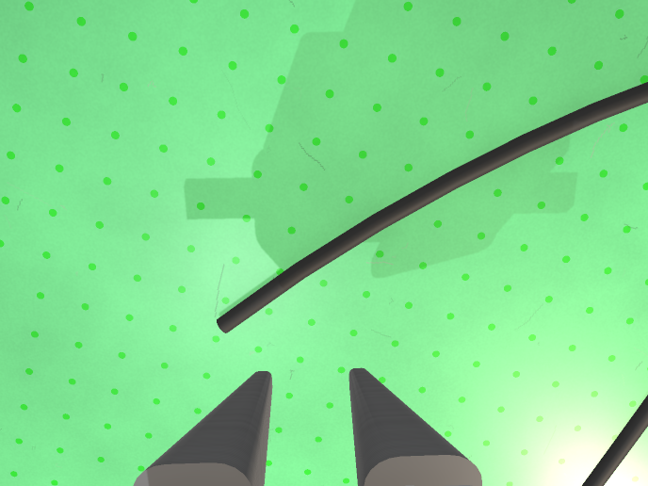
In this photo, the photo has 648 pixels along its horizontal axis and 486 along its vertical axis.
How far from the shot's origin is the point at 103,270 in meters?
0.189

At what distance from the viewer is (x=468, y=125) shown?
17.5 centimetres

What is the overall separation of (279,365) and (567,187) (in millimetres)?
104

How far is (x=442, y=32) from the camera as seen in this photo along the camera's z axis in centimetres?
16.7

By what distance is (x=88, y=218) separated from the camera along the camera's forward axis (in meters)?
0.184

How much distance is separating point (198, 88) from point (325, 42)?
37 millimetres

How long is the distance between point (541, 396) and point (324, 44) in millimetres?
131

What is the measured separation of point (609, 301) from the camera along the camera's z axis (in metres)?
0.193

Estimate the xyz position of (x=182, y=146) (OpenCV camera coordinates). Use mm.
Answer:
(-40, -27, 177)

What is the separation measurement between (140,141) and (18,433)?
0.360ft

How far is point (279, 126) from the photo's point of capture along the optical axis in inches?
6.90

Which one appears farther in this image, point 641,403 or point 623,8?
point 641,403

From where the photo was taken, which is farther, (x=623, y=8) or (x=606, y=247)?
(x=606, y=247)

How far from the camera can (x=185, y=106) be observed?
0.174 meters

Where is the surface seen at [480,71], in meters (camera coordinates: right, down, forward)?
(0.043, -0.047, 0.170)

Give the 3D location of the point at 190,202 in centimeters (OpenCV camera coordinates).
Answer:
(-3.9, -1.2, 18.2)

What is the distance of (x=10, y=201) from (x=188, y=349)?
6.9cm

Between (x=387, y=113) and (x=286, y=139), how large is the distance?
0.029 m

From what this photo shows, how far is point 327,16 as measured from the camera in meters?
0.166

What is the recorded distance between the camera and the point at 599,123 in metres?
0.175
